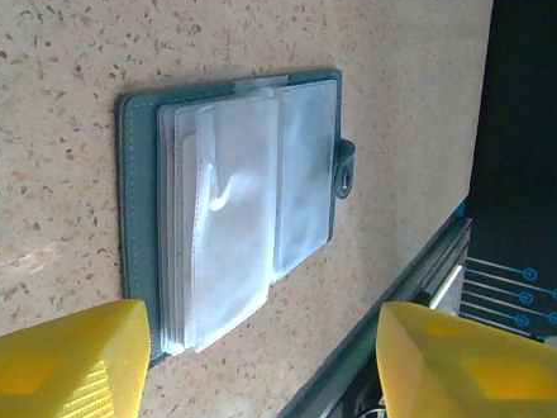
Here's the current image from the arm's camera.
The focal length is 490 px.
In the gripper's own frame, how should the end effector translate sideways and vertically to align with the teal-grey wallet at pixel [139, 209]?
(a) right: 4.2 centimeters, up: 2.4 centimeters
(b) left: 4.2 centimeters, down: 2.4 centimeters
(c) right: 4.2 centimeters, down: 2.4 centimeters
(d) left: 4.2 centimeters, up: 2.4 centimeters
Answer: b
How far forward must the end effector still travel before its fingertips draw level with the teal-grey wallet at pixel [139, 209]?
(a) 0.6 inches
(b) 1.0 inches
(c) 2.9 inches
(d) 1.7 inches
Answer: c
